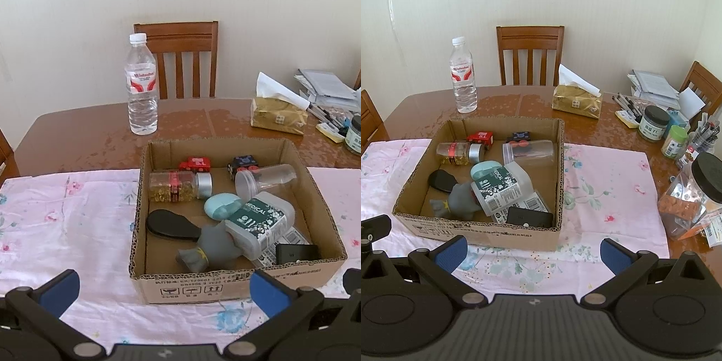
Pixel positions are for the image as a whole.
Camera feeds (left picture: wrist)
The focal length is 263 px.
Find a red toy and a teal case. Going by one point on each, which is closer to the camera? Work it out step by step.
Red toy: at (195, 164), depth ≈ 41.9 cm
Teal case: at (222, 204), depth ≈ 35.7 cm
Comparison: 35.7 < 41.9
Closer to the camera: teal case
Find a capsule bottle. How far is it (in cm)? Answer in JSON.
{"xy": [178, 187], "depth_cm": 37.0}
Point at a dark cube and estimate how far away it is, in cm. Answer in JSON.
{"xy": [242, 162], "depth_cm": 41.7}
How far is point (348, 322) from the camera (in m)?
0.06
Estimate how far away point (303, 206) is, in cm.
36.5
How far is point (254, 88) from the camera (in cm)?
126.2
